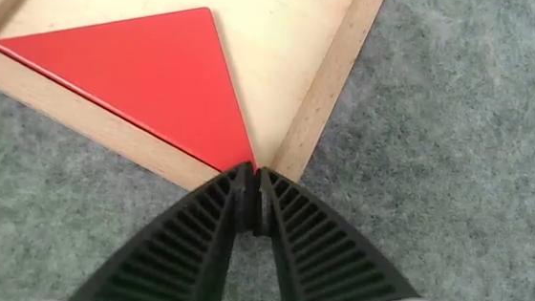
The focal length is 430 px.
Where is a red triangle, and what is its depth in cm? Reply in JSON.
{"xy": [145, 80], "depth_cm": 14.0}
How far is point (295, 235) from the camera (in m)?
0.103
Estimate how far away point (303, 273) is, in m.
0.089
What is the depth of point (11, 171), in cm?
13.5
